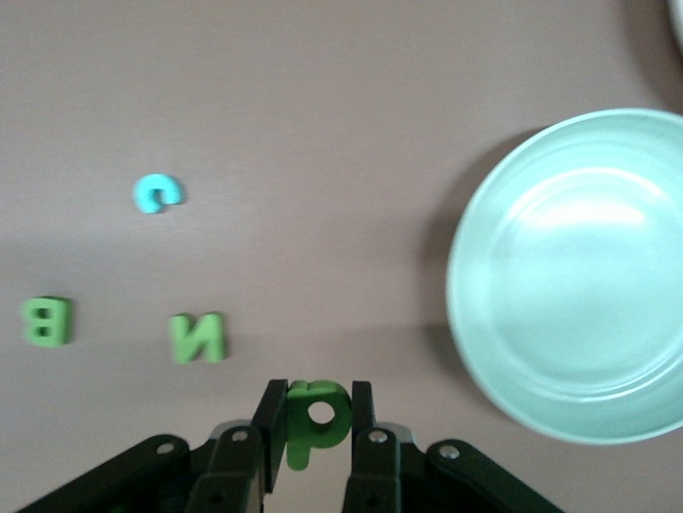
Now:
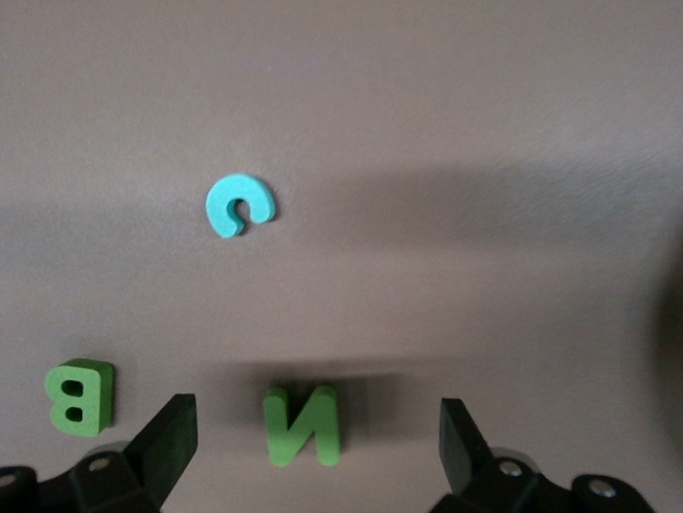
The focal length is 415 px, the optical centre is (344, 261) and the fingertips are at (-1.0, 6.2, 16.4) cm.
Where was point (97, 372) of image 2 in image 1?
[60, 302]
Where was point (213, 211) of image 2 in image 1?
[139, 197]
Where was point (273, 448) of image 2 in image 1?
[177, 351]
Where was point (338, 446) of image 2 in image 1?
[222, 350]
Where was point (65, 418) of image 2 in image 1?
[36, 334]
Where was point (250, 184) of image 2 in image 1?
[164, 180]
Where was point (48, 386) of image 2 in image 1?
[23, 312]
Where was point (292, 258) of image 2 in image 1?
[192, 227]
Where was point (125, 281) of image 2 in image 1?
[79, 244]
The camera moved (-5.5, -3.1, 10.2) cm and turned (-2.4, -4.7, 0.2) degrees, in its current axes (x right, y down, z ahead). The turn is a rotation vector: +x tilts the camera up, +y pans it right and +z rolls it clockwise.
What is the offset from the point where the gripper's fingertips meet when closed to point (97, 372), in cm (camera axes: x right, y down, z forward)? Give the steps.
Match in image 1: (60, 302)
Lens distortion: small
Corrected for the turn = (60, 302) rotated by (2.4, 4.7, -0.2) degrees = (108, 284)
Disparity in y = 284 - 372 = -88 px
Pixels from centre = 284 - 261 = 23 px
Depth = (focal length * move down - pixels from centre * move ahead) / disparity = (415 * (-3.1) - 23 * 10.2) / (-88) = (-1286.5 - 234.6) / (-88) = -1521.1 / (-88) = 17.3 cm
Right of the camera = (x - centre x) * depth / focal length = (97 - 344) * 17.3 / 415 = -10.3 cm
Down from the camera = (y - centre y) * depth / focal length = (372 - 261) * 17.3 / 415 = 4.6 cm
From the fingertips = (right, down, depth) - fingertips = (-10.3, 4.6, 17.3) - (-1.0, 6.2, 16.4) = (-9.3, -1.6, 0.9) cm
Would the fingertips close on that exact spot? no
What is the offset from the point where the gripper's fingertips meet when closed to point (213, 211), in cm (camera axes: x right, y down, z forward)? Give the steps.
Match in image 1: (139, 197)
Lens distortion: small, but the parallax is too slight for a reliable depth
Depth ~ 15.9 cm
Right of the camera = (x - centre x) * depth / focal length = (213 - 344) * 15.9 / 415 = -5.0 cm
Down from the camera = (y - centre y) * depth / focal length = (211 - 261) * 15.9 / 415 = -1.9 cm
From the fingertips = (right, down, depth) - fingertips = (-5.0, -1.9, 15.9) - (-1.0, 6.2, 16.4) = (-4.0, -8.1, -0.5) cm
Would the fingertips close on that exact spot? no
